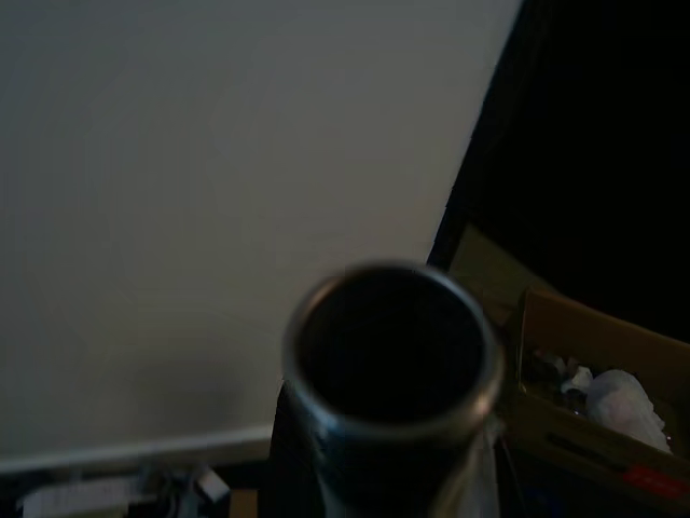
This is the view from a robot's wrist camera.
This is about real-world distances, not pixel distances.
### Measure how far the point at (359, 106) and the point at (392, 251) are from each other. No need to be exact. Tell me briefly.
approx 17 cm

### How much distance separates the camera from the point at (359, 106)? No need to be exact. Answer in a sentence.
That's 35 cm.

### How far is the point at (68, 158) located from the point at (173, 338)? No need to be exact. Tell me briefly.
23 cm

### distance camera the point at (68, 158)
No need to be exact. Answer in a sentence.
I'd estimate 33 cm.

### Is the point at (173, 338) nearer to the point the photo was taken from than the point at (209, 134)? Reply YES or NO.
NO

### Say the depth of the point at (68, 106). No need to be exact. Tell me briefly.
Looks like 31 cm.

